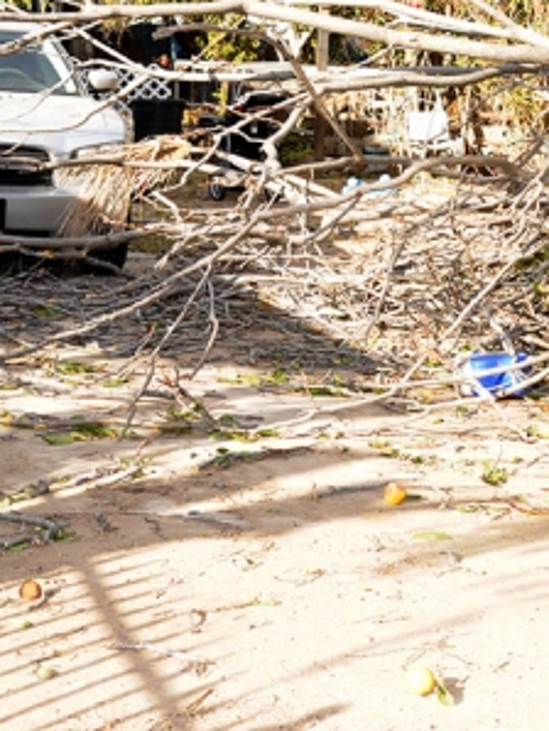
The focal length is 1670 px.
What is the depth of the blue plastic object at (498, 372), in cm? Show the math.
Edge pixels: (461, 374), (527, 374)
Real size ≈ 31.0 cm
Size in pixels = 527 - 461 = 66 px
Distance from the camera = focal length * real size / size in pixels = 1670 * 31.0 / 66 = 784.4 cm
